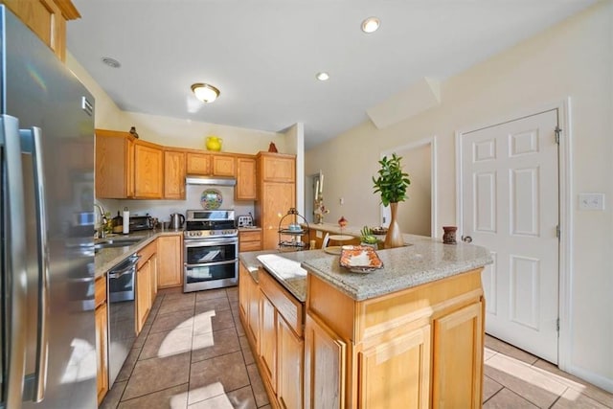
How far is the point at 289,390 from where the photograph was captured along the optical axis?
3.79 feet

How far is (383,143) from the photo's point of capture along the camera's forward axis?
3412 mm

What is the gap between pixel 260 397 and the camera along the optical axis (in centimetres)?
148

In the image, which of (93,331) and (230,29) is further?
(230,29)

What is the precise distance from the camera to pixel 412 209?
4422mm

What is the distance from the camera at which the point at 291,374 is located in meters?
1.13

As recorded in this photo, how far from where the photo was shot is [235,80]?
2.55m

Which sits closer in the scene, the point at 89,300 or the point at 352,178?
the point at 89,300

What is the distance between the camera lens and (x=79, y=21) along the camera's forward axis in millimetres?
1707

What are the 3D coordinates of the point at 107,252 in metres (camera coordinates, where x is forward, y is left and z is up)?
(1.83, 1.66, -0.40)

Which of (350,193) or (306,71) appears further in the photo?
(350,193)

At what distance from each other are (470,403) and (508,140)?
6.89ft

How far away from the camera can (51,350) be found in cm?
74

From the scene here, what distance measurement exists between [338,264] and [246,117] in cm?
335

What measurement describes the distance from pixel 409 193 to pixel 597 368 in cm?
323

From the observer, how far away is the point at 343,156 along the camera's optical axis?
4.40 meters

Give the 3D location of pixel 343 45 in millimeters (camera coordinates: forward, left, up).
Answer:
(1969, -332, 1432)

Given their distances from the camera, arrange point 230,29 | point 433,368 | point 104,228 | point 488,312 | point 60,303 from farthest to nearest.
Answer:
1. point 104,228
2. point 488,312
3. point 230,29
4. point 433,368
5. point 60,303

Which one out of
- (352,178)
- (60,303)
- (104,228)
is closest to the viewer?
(60,303)

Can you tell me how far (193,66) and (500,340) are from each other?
13.4 ft

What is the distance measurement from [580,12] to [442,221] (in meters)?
1.92

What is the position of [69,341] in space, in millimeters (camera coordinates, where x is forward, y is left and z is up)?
(841, 912, -527)

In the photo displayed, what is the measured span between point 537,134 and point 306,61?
2144mm
